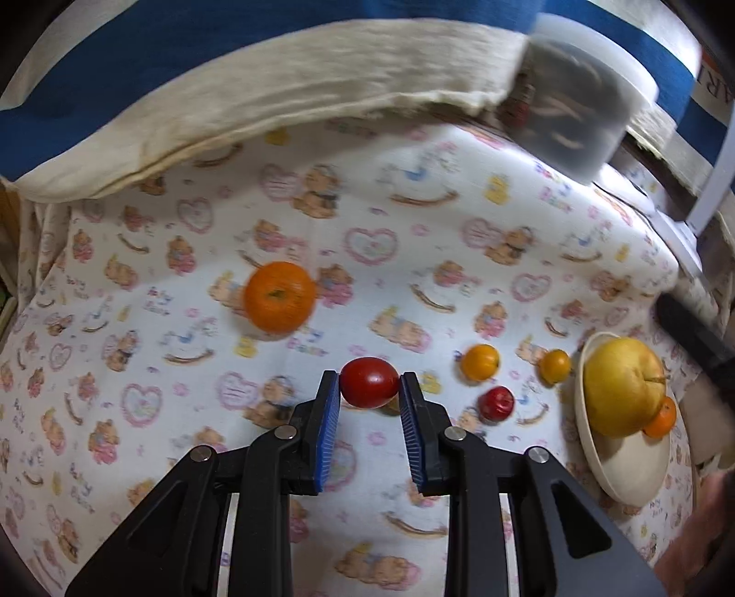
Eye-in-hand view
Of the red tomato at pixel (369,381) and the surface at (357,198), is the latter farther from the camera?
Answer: yes
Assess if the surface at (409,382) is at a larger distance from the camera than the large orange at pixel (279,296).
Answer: no
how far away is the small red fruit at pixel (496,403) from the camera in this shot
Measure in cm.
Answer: 16.6 centimeters
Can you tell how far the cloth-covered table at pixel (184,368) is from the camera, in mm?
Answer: 158 millimeters
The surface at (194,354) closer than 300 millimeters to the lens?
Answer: yes
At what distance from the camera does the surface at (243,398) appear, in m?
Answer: 0.156 meters
